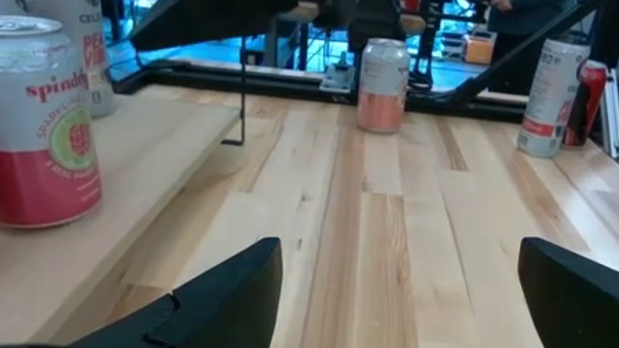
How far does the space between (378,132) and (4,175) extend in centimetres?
43.2

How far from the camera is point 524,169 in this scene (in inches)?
20.90

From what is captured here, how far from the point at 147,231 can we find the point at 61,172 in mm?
102

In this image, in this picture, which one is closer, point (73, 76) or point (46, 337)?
point (46, 337)

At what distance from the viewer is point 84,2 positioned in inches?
16.88

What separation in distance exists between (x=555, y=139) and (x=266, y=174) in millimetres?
378

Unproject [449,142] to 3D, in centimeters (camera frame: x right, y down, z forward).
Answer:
(19.4, -4.4, 60.2)

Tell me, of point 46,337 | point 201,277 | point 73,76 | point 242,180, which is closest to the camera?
point 201,277

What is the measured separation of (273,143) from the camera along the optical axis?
1.857 ft

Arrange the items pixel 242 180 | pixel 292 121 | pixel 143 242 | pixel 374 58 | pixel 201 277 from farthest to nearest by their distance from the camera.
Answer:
1. pixel 292 121
2. pixel 374 58
3. pixel 242 180
4. pixel 143 242
5. pixel 201 277

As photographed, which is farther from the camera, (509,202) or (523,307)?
(509,202)

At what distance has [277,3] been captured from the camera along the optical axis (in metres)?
0.307

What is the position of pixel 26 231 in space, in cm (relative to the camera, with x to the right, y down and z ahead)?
(-17.9, 3.7, 30.4)

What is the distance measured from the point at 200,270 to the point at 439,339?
0.594 ft

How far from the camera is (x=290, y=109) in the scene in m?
0.683

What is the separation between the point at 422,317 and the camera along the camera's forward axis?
30.5 centimetres

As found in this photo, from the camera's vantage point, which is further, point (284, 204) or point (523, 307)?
point (284, 204)

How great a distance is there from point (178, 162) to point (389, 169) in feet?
0.766

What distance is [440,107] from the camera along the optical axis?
702mm

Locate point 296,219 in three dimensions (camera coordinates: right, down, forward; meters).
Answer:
(-0.011, 0.042, 0.413)

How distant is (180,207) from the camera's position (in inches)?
16.64

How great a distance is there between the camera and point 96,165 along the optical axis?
1.066 ft

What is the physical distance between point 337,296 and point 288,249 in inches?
2.66
